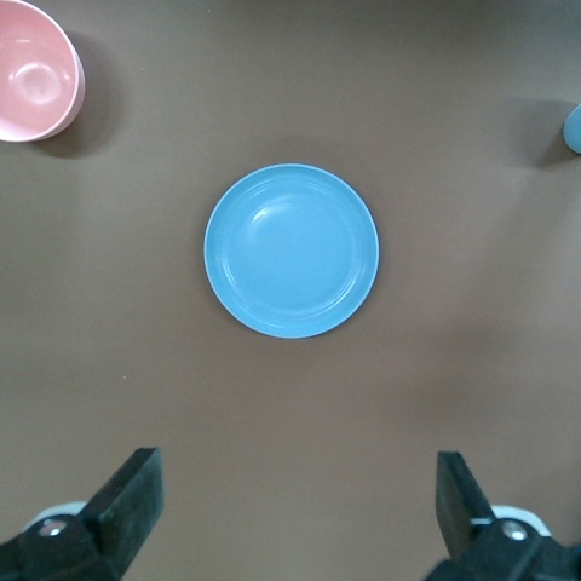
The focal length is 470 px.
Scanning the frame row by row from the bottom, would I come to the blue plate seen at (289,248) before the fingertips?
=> no
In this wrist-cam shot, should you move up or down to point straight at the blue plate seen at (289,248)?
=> up
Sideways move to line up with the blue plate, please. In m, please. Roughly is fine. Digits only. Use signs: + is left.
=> 0.04
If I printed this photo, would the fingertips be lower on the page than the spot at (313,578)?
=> no
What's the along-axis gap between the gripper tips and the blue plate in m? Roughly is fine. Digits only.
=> 0.40
